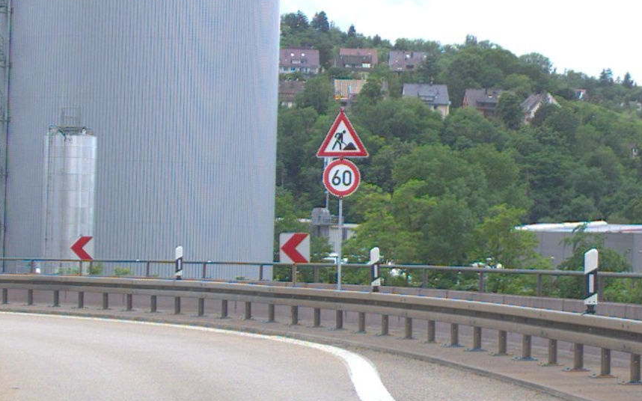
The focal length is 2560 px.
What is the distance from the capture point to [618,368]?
28.6 m

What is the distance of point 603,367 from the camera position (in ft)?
90.3

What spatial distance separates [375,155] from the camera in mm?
40848

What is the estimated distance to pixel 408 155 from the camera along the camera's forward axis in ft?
134

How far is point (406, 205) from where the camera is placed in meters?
40.8

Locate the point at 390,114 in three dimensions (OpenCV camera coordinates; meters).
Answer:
(1.11, -1.37, 40.97)

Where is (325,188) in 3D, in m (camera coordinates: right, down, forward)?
(0.08, -0.19, 40.82)

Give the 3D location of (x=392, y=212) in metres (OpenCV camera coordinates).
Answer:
(1.13, 0.20, 40.78)

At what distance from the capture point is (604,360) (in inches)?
1084

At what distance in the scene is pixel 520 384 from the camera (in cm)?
2694

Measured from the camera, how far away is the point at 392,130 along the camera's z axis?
41.0 meters

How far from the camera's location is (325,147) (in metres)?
40.8
